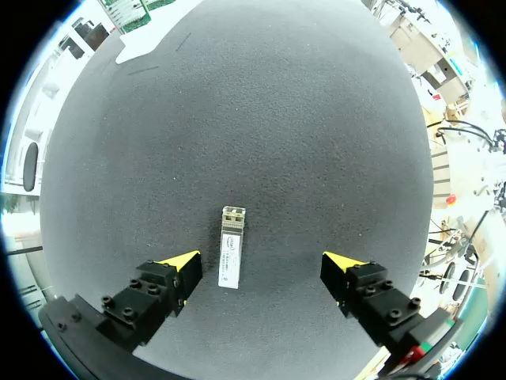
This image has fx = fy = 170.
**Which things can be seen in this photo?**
The photo shows a small metallic module with a white label, a dark grey surface, two black gripper fingers with yellow tips, and a cluttered room in the background.

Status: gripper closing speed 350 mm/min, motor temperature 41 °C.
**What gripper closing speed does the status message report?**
The reported gripper closing speed is 350 mm/min.

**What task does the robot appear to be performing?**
Picking up a small module

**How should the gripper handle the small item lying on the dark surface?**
It should grasp the item gently by the sides of its body and avoid touching the contacts at its end.

